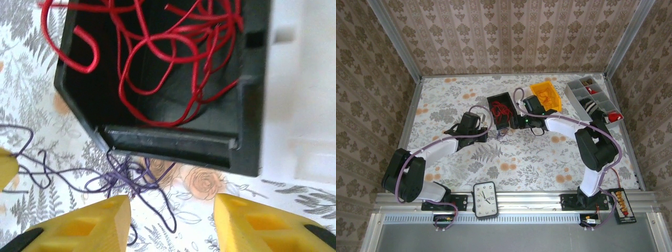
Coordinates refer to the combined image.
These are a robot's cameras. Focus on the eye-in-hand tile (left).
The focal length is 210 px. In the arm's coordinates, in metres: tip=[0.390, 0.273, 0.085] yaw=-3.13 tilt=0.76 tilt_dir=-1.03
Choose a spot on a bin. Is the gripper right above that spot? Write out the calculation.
Bin: pixel (173, 142)
Spot straight below the gripper: (211, 188)
Gap right in the image ≈ -0.010 m
Gap up in the image ≈ 0.031 m
Image right, in the arm's axes = (cos(yaw), sin(yaw)) = (cos(-3.13), sin(-3.13)) = (-1.000, -0.012)
Image up, in the arm's axes = (-sin(yaw), cos(yaw)) = (0.012, -1.000)
Move = gap right × image right + gap up × image up = -0.010 × (-1.000, -0.012) + 0.031 × (0.012, -1.000) = (0.010, -0.031) m
Target = tip + move = (0.390, 0.273) + (0.010, -0.031) = (0.400, 0.242) m
Length of the move = √(0.010² + (-0.031)²) = 0.033 m
Lined up (within 0.02 m)? 0.033 ≥ 0.02, so no
